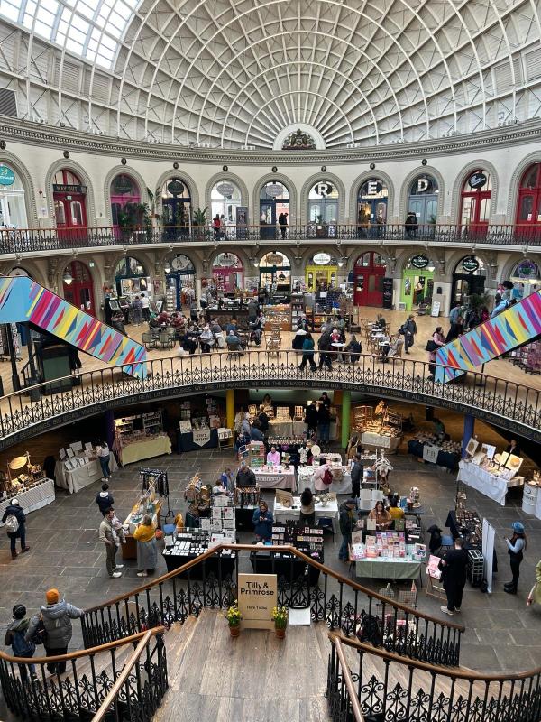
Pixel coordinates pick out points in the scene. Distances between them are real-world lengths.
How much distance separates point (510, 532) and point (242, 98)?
25.5 metres

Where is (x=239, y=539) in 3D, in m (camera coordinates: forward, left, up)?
(12.73, 0.74, -4.24)

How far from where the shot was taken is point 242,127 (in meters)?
29.8

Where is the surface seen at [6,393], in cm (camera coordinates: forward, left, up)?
(1579, 779, -95)

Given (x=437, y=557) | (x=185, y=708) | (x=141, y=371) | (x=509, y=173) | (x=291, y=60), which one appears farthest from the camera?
(x=291, y=60)

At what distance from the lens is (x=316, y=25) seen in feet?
86.5

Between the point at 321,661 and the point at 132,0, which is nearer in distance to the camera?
the point at 321,661

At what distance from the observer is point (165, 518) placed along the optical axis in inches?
544

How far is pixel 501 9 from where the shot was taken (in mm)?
20844

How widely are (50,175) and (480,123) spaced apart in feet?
61.9

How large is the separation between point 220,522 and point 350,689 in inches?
298

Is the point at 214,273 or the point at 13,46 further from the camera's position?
the point at 214,273

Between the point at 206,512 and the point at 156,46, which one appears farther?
the point at 156,46

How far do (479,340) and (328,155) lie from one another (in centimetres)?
1757

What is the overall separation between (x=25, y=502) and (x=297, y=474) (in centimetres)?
730

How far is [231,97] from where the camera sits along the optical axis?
93.8ft

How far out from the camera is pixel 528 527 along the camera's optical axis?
43.4 feet

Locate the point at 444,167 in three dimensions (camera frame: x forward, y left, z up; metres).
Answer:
(25.92, -8.46, 9.38)

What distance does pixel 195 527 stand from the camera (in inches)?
479

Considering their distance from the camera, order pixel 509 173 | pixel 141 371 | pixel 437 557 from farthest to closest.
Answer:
1. pixel 509 173
2. pixel 141 371
3. pixel 437 557

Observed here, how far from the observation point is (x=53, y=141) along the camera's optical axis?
72.5 ft

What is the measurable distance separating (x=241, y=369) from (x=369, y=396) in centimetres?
526

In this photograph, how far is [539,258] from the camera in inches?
849
